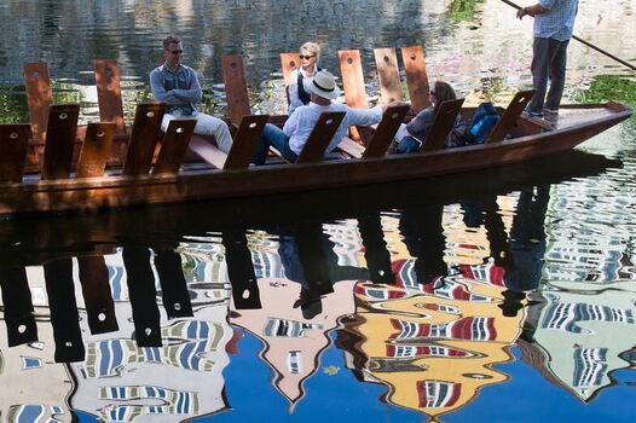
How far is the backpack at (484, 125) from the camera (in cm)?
1023.4
